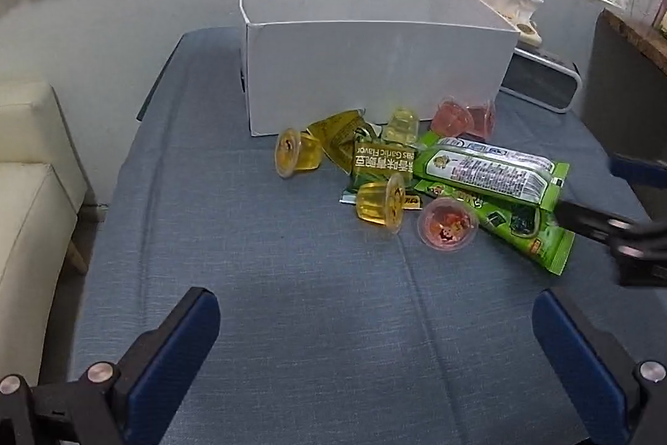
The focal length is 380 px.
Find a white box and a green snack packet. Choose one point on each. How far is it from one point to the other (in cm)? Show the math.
White box: pixel (377, 40), depth ≈ 33.3 cm
Green snack packet: pixel (504, 174), depth ≈ 30.6 cm
Difference across the image ≈ 16.2 cm
Depth difference = 33.3 - 30.6 = 2.7 cm
Distance = sqrt(difference across the image^2 + depth difference^2) = sqrt(16.2^2 + 2.7^2) = 16.4 cm
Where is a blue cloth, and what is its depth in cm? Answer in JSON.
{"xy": [377, 373], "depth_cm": 22.4}
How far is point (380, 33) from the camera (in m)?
0.329
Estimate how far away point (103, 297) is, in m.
0.214
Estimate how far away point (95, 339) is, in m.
0.191
